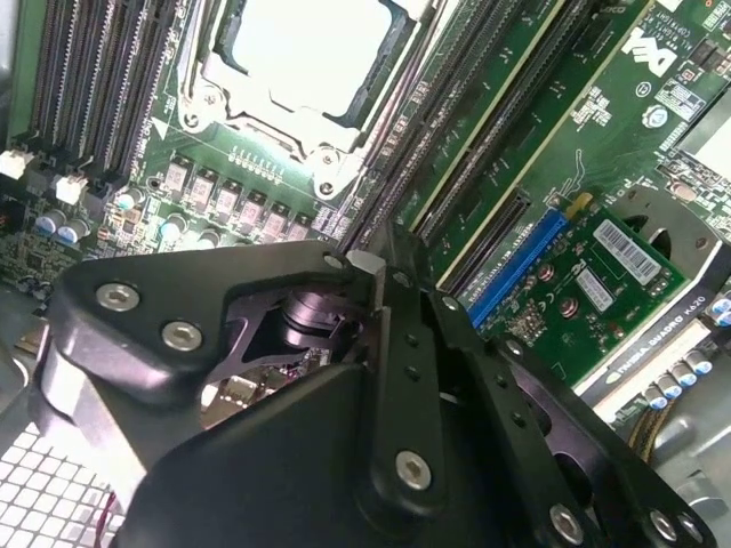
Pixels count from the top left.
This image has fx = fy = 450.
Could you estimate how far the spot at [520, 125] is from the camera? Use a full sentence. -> The camera sees the spot at [520, 125] at a depth of 158 mm.
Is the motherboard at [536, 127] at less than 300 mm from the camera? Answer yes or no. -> Yes.
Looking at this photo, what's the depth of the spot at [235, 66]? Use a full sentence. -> The spot at [235, 66] appears at a camera distance of 152 mm.
